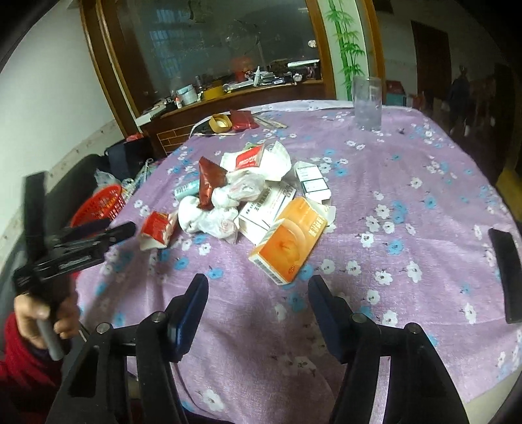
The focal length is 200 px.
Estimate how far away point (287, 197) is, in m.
0.288
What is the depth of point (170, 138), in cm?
114.5
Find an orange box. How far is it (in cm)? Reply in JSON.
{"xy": [289, 242], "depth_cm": 21.3}
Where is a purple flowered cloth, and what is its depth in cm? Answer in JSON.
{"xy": [406, 252], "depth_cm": 19.3}
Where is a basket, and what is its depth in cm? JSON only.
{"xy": [98, 209], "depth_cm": 50.0}
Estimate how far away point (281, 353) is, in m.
0.158
